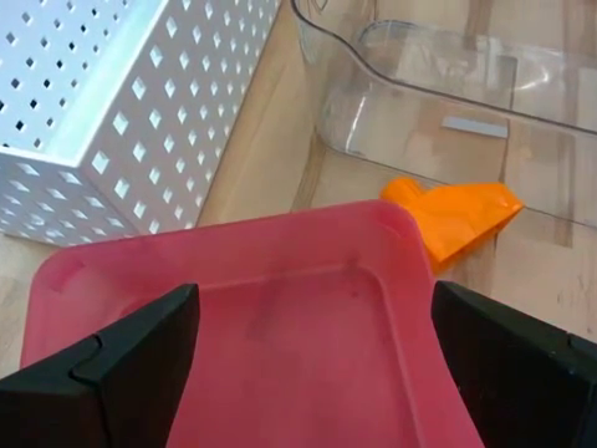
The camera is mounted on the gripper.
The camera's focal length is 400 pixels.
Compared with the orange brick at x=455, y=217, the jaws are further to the left in the image.
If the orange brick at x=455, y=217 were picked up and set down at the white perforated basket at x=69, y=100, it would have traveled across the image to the left.
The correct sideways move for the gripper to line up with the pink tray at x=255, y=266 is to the left.
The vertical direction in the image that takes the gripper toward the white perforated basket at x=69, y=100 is up.
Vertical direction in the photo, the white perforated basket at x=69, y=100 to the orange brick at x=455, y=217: down.
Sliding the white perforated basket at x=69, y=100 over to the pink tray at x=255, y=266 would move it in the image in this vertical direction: down.
